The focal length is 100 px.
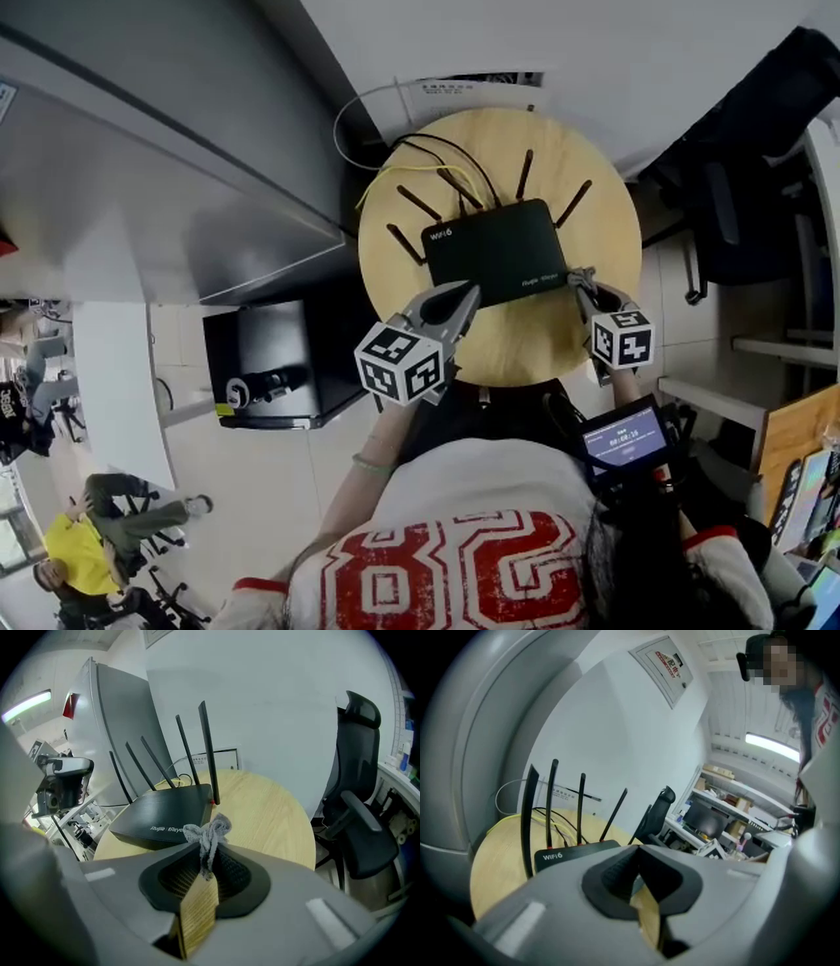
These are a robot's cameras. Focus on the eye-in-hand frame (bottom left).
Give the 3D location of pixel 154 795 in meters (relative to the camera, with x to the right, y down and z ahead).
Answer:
(-0.164, -0.002, 0.270)

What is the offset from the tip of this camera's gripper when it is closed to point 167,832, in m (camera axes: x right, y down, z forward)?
(-0.059, 0.005, 0.034)

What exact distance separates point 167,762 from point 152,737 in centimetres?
23.5

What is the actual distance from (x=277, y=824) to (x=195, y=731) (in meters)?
0.504

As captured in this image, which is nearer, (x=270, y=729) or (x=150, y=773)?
(x=270, y=729)

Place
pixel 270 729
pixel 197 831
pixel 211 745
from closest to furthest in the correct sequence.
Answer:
1. pixel 197 831
2. pixel 211 745
3. pixel 270 729

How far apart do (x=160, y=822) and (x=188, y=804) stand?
0.199 feet

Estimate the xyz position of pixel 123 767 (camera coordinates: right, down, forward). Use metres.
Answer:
(-0.417, -0.136, 0.379)

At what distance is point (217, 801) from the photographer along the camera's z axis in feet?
0.696

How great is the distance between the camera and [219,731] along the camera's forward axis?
1.330 ft

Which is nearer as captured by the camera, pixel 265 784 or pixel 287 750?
pixel 265 784

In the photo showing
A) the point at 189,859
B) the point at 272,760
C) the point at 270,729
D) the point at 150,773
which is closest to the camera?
the point at 189,859

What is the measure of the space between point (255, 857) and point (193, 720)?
54.7 cm

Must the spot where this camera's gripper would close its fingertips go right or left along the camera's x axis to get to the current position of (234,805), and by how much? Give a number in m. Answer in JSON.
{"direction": "right", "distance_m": 0.065}

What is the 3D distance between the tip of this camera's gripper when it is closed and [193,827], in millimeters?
21

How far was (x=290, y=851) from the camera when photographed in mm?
112

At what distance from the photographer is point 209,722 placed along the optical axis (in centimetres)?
39.3

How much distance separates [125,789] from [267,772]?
580 mm

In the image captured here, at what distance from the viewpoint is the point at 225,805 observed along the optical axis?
0.778 ft

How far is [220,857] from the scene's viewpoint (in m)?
0.085

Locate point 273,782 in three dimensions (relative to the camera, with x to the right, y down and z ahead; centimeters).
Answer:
(19.9, -4.1, 27.5)

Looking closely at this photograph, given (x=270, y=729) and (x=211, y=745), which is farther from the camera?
(x=270, y=729)

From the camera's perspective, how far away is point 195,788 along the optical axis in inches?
9.70

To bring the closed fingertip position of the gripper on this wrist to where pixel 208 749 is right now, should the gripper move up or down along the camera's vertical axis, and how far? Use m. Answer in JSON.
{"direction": "up", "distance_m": 0.134}

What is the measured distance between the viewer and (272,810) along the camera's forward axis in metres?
0.189

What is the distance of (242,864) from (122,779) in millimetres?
549

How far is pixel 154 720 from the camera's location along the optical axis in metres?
0.594
